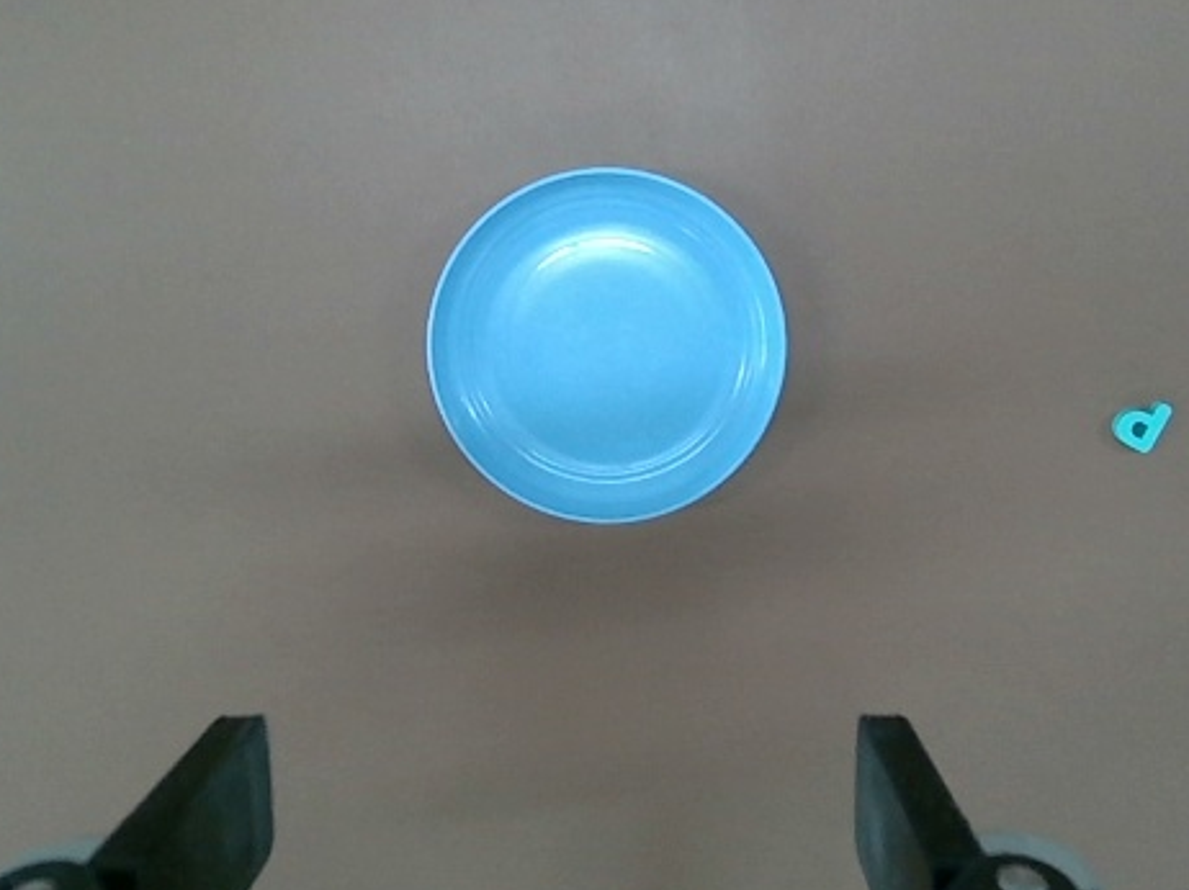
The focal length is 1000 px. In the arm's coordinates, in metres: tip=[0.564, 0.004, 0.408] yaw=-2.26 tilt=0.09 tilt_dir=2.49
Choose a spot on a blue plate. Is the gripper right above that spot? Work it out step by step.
Blue plate: pixel (606, 335)
Spot straight below the gripper: (607, 342)
Offset right in the image: about 0.000 m
Offset up in the image: about 0.004 m
Image right, in the arm's axes = (cos(yaw), sin(yaw)) = (cos(-2.26), sin(-2.26)) = (-0.636, -0.772)
Image up, in the arm's axes = (-sin(yaw), cos(yaw)) = (0.772, -0.636)
Move = offset right * image right + offset up * image up = 0.000 * (-0.636, -0.772) + 0.004 * (0.772, -0.636) = (0.003, -0.003) m
Goal = tip + move = (0.564, 0.004) + (0.003, -0.003) = (0.567, 0.001) m
Length of the move = sqrt(0.003^2 + (-0.003)^2) = 0.004 m
Lined up (within 0.02 m)? 0.004 < 0.02, so yes
